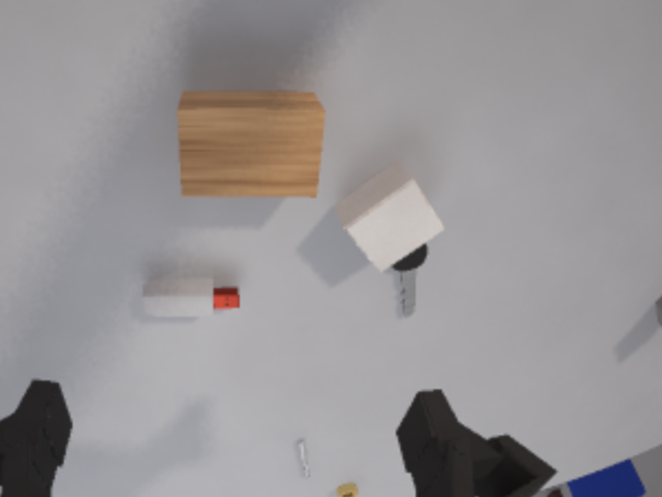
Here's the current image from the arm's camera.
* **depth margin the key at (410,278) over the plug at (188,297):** 3 centimetres
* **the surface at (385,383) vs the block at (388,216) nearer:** the block at (388,216)
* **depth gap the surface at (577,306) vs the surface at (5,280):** 9 centimetres
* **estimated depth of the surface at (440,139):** 20 centimetres
